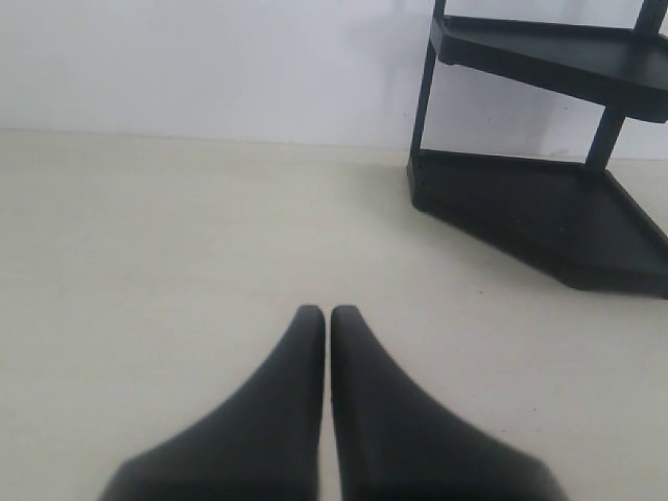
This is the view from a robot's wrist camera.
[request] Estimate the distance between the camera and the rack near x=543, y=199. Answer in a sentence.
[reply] I'd estimate 56.2 centimeters.
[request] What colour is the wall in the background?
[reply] The wall is whitish.
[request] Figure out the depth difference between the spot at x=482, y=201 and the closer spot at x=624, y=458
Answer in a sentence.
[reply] The spot at x=482, y=201 sits 23.3 centimeters further back.
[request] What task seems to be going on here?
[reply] No clear task is under way, as the gripper isn't visibly holding anything.
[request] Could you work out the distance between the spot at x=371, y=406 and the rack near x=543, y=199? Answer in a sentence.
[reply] That's roughly 54.2 centimeters.
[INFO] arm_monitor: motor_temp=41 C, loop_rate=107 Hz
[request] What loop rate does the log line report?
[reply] 107 Hz
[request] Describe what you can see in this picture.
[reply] A black tiered rack stands on a pale, mostly bare surface in front of a whitish wall, with dark gripper fingers at the bottom of the view.
